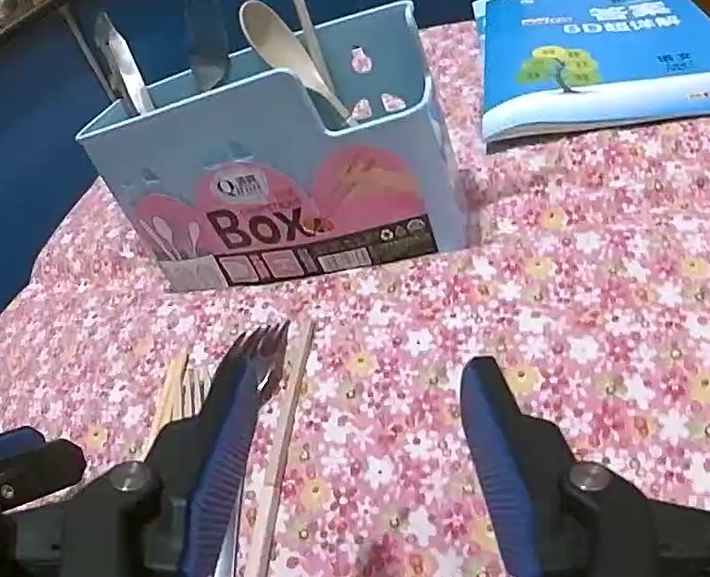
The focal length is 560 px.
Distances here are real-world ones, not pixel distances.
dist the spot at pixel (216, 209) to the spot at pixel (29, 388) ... 17.8 cm
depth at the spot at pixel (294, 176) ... 25.4 cm
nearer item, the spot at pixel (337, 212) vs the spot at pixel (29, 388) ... the spot at pixel (337, 212)
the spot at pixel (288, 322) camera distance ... 27.6 cm
